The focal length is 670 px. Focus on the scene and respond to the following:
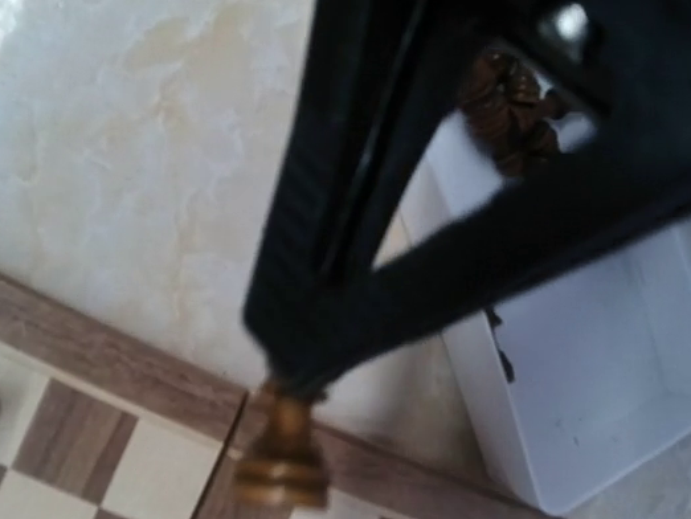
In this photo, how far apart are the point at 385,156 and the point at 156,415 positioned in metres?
0.129

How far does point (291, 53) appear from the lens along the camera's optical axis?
9.85 inches

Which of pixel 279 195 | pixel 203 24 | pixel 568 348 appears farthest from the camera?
pixel 568 348

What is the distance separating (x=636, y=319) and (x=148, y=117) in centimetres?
22.3

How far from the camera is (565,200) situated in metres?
0.073

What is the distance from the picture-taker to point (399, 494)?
0.740 ft

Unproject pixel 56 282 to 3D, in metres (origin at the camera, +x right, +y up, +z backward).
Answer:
(-0.098, -0.008, -0.218)

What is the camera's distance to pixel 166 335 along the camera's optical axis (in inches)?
9.02

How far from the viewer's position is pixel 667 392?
11.46 inches

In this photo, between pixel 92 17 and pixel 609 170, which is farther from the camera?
pixel 92 17

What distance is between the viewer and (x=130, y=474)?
0.197 m

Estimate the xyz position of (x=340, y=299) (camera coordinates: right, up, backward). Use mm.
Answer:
(-1, -6, -94)

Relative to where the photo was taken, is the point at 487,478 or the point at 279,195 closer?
the point at 279,195

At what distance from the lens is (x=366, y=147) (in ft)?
0.345

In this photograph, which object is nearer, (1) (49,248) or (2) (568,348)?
(1) (49,248)

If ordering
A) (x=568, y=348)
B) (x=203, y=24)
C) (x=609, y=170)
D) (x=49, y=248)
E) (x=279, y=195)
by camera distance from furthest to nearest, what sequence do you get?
1. (x=568, y=348)
2. (x=203, y=24)
3. (x=49, y=248)
4. (x=279, y=195)
5. (x=609, y=170)

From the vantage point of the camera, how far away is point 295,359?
0.322 feet

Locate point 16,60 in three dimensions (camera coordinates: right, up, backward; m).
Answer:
(-0.116, 0.070, -0.218)

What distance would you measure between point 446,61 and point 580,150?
0.046 meters

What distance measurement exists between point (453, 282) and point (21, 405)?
0.519 feet

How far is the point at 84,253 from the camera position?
0.728ft

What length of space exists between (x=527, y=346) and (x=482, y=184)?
0.224 ft

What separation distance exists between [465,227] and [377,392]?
0.179 metres
